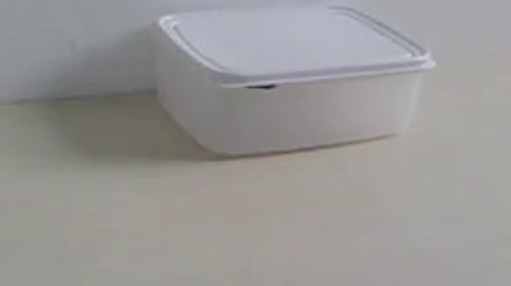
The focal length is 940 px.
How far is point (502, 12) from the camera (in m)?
0.86
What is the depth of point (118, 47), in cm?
71.3
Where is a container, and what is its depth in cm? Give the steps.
Pixel: (275, 79)
Endpoints: (159, 86), (423, 73)
Span in pixels = √((423 - 159)² + (86 - 73)²) = 264 px
Actual span ≈ 19.3 cm
Distance from the camera = focal length × actual span / span in pixels = 940 × 19.3 / 264 = 68.7 cm
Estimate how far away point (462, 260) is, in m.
0.56
